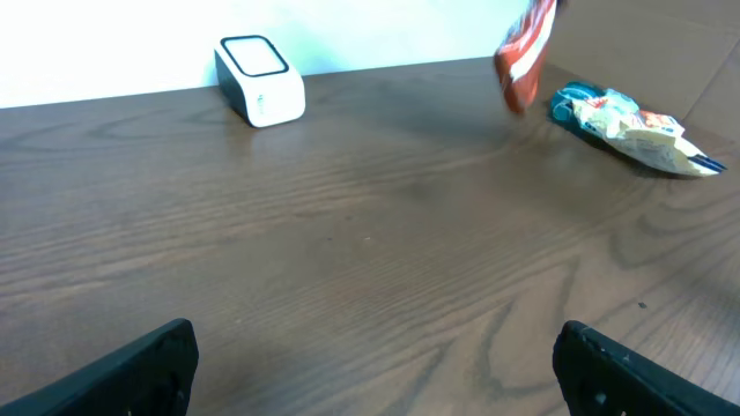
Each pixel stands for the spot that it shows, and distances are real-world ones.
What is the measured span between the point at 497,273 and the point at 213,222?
0.932ft

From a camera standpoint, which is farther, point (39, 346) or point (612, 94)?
point (612, 94)

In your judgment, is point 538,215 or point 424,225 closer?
point 424,225

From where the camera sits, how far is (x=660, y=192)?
54.5 centimetres

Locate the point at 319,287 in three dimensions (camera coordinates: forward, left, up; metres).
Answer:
(0.326, 0.046, -0.068)

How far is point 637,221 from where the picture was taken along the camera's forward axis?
47.8 cm

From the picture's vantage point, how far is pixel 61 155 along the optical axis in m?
0.412

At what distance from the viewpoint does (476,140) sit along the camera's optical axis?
1.918ft

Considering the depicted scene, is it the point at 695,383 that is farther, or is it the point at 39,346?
the point at 695,383

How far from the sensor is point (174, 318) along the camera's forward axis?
0.930 feet

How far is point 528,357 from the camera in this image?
0.302m

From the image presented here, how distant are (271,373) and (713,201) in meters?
0.653

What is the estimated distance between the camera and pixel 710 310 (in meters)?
0.374

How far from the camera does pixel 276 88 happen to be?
495 millimetres

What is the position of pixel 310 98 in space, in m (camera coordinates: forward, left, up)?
(0.611, 0.102, 0.179)

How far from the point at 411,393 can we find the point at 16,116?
558mm

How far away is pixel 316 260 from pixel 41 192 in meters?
0.281

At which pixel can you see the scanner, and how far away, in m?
(260, 80), 0.487 m

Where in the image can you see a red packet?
[526, 52]
